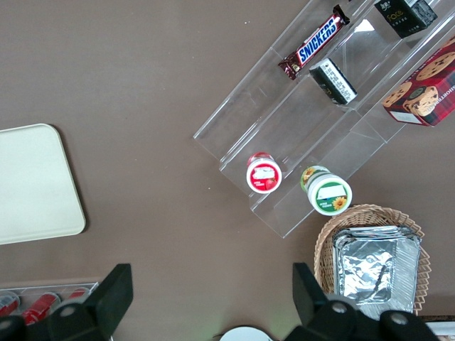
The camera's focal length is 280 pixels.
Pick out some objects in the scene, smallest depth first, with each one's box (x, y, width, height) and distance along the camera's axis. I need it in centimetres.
- red cookie box: [382, 36, 73, 90]; 32.9 cm
- green white round container: [301, 166, 52, 50]; 36.2 cm
- black small box: [375, 0, 62, 38]; 39.9 cm
- chocolate bar: [309, 58, 48, 46]; 41.3 cm
- red white round container: [246, 152, 36, 42]; 42.6 cm
- clear plastic tray: [194, 0, 261, 237]; 48.8 cm
- chocolate bar: [279, 5, 71, 75]; 50.2 cm
- clear plastic bin: [194, 0, 179, 160]; 55.8 cm
- wicker basket: [314, 205, 117, 110]; 56.3 cm
- silver foil package: [333, 226, 87, 94]; 57.6 cm
- white cutting board: [0, 124, 85, 120]; 64.0 cm
- clear plastic bin: [0, 282, 99, 33]; 70.3 cm

